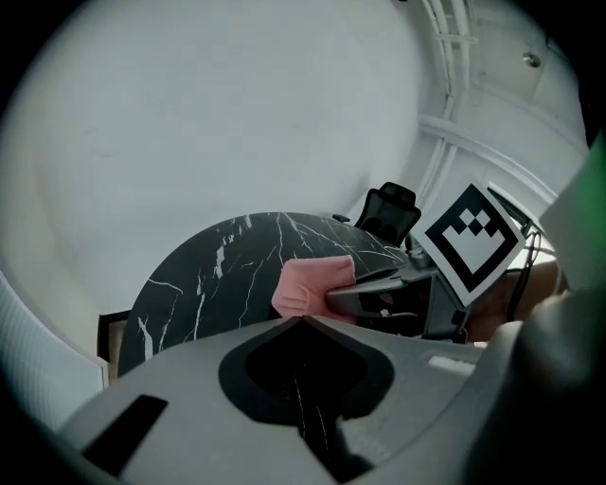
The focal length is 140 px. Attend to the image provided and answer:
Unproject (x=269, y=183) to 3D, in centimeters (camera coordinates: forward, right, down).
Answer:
(65.1, -15.9, -29.4)

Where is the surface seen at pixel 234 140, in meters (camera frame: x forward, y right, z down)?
(0.451, -0.262, -0.399)

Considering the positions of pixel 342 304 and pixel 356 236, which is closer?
pixel 342 304

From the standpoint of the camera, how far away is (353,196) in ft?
3.82

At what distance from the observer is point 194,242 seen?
23.3 centimetres

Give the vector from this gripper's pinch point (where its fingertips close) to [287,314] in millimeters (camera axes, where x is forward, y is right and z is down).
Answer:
(59, -27, 36)

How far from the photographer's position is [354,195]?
1167 mm

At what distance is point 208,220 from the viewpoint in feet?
1.83

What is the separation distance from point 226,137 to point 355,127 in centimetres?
79.8

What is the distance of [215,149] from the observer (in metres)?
0.43

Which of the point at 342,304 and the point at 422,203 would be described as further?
the point at 422,203

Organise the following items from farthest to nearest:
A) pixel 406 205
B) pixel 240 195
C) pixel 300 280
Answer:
pixel 406 205 → pixel 240 195 → pixel 300 280

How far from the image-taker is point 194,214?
19.87 inches

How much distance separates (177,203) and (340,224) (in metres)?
0.66

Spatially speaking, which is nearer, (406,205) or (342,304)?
(342,304)

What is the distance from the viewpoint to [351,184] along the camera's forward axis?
105.7cm

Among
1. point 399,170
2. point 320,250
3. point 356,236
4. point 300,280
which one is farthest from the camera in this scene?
point 399,170

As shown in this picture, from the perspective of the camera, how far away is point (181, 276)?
0.551ft

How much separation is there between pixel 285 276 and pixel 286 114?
68.9 centimetres

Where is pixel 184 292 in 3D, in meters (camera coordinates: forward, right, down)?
(0.152, -0.155, 0.064)

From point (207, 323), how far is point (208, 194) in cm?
54.4

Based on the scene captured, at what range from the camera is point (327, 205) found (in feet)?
3.31

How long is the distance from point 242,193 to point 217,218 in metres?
0.16

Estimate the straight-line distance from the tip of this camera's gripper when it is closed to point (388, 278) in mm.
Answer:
75

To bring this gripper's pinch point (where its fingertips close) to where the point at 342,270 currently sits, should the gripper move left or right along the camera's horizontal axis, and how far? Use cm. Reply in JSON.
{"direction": "right", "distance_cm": 4.0}

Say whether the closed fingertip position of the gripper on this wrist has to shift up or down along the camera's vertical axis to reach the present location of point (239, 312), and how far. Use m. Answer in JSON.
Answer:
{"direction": "down", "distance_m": 0.032}

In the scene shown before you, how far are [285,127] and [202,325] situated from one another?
2.420ft
